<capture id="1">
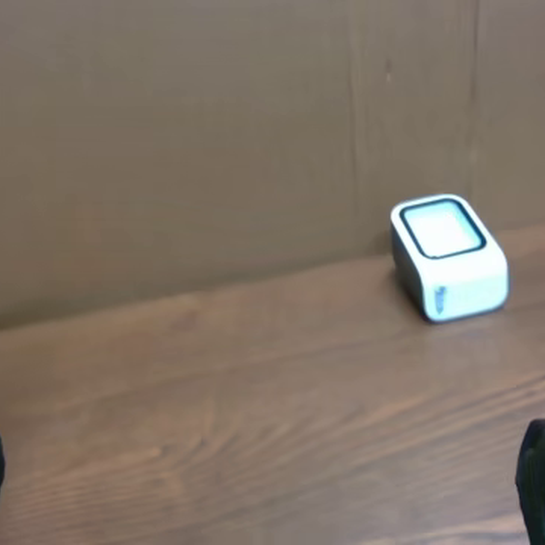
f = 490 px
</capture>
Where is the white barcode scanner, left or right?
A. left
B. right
B
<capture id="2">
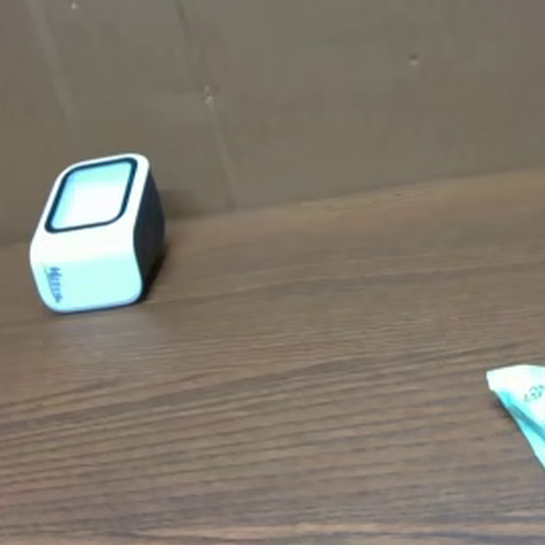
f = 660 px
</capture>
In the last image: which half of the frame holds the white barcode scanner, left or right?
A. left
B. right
A
